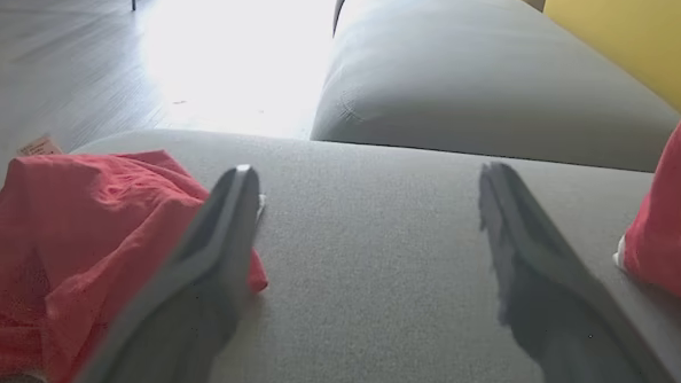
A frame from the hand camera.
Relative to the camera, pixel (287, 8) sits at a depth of 248.7cm.
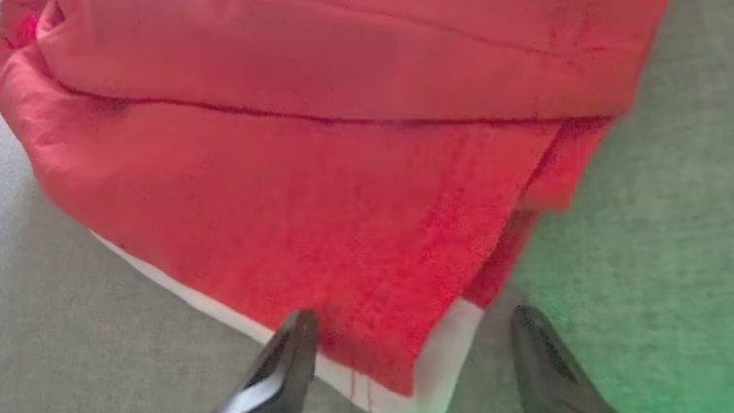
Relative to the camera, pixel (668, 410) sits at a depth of 7.7cm.
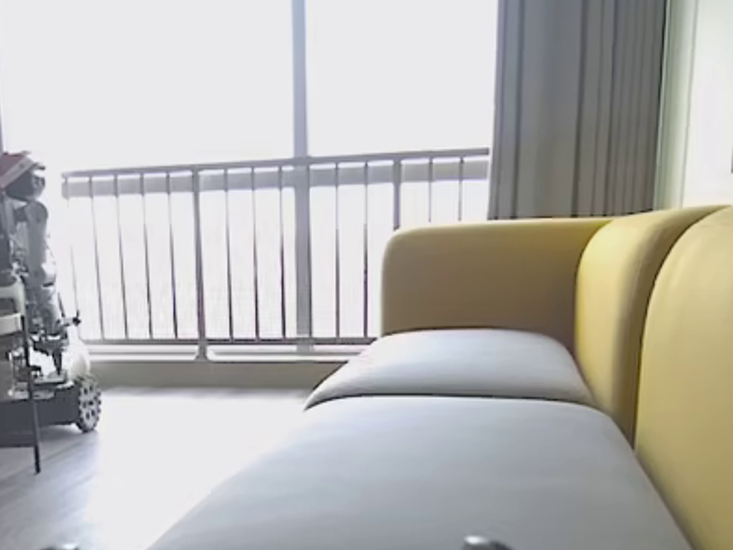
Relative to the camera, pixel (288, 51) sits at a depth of 363.7cm.
